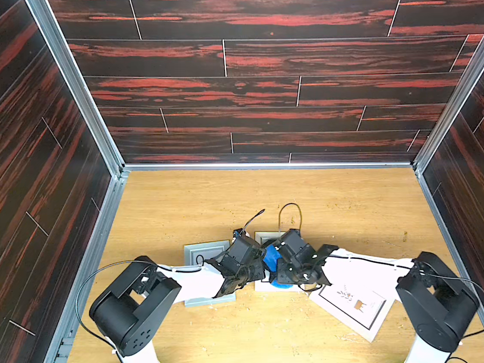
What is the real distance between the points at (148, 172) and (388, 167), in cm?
93.8
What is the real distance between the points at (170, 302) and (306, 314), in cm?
49.5
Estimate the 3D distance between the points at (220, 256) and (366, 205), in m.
0.606
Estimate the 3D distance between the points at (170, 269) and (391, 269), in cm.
37.8
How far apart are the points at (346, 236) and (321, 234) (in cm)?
8.1
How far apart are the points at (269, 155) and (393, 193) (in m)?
0.482
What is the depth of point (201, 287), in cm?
60.8
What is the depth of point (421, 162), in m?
1.222
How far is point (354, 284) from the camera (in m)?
0.595
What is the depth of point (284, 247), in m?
0.739
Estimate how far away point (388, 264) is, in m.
0.540
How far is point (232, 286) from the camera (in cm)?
71.0
